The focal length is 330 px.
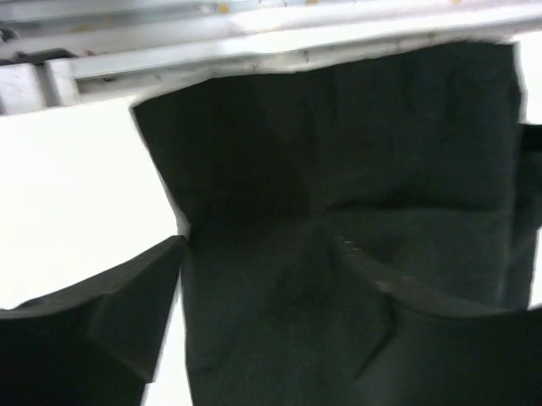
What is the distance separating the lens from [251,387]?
19.6 cm

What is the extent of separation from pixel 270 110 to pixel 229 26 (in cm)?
9.3

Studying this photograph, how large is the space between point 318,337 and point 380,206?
83 millimetres

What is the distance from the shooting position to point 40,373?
0.199 feet

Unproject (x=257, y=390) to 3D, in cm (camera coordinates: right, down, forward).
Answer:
(-0.9, 11.0, 19.7)

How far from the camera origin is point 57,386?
66 millimetres

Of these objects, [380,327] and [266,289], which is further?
[266,289]

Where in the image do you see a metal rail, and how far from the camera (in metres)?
(254,42), 0.195 metres

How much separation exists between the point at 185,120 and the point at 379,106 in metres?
0.100

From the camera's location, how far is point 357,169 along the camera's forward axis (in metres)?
0.176

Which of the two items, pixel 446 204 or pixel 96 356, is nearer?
pixel 96 356

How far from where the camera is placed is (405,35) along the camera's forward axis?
0.209 meters

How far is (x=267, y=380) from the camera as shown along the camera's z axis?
19.5 cm

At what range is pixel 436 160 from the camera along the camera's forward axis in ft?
0.595

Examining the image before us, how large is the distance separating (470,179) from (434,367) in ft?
0.502

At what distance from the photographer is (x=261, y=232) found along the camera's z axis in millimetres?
175

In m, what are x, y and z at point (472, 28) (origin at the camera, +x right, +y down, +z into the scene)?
(0.128, -0.116, 0.212)

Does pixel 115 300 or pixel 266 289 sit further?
pixel 266 289
